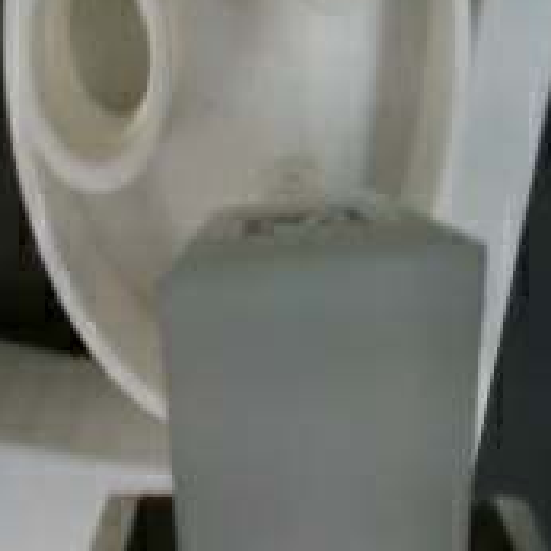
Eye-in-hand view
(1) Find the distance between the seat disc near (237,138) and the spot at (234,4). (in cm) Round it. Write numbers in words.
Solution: two centimetres
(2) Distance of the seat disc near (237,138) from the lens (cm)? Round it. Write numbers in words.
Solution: fourteen centimetres
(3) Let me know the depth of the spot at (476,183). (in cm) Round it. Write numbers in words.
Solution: twelve centimetres
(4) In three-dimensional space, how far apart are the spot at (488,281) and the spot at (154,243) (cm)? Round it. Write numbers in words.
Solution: nine centimetres
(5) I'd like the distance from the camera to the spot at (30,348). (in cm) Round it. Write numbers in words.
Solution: fifteen centimetres
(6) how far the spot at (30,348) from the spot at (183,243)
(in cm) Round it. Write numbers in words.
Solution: five centimetres
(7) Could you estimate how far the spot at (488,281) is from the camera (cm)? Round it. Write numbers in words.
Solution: thirteen centimetres
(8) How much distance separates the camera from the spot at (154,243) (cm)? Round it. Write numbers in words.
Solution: fourteen centimetres
